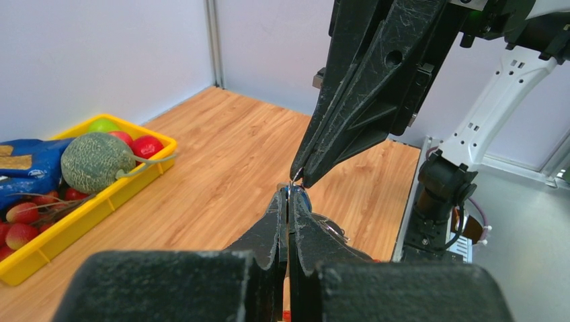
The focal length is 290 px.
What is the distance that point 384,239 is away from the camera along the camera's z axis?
0.549 meters

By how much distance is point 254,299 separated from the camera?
35mm

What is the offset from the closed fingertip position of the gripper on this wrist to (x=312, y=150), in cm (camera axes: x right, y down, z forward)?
(1.3, -2.5, 1.1)

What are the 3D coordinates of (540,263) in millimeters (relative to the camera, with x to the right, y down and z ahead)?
(454, 183, 523)

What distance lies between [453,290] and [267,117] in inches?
33.56

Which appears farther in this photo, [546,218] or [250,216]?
[546,218]

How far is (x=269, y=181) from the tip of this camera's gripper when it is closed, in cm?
50.9

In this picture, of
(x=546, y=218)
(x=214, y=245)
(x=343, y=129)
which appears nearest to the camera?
(x=343, y=129)

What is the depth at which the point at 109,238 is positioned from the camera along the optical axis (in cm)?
51.6

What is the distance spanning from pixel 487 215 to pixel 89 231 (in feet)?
2.583

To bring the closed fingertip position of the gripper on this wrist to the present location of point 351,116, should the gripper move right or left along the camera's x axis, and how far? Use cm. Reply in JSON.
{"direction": "right", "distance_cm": 3.4}

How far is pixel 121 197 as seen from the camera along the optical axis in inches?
22.22

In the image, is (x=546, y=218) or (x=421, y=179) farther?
(x=546, y=218)

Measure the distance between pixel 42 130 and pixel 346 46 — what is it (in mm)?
720

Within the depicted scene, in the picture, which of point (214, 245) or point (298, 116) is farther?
point (298, 116)

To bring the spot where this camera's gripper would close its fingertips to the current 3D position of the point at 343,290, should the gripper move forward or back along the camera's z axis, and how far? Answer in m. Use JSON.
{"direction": "back", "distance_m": 0.117}

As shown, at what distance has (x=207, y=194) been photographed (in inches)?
24.15

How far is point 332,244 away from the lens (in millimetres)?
82

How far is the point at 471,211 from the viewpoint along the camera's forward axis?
0.610 metres

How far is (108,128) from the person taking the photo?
0.680 meters

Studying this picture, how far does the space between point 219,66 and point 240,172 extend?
53.2 cm

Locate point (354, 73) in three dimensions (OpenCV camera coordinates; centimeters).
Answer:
(3.4, -4.8, 15.5)

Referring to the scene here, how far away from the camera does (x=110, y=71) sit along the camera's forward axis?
0.702m

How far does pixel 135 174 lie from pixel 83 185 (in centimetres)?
8.5

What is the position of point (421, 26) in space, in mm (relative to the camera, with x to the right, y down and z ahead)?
(63, -66, 138)

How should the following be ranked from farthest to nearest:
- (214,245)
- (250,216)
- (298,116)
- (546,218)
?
(298,116)
(546,218)
(250,216)
(214,245)
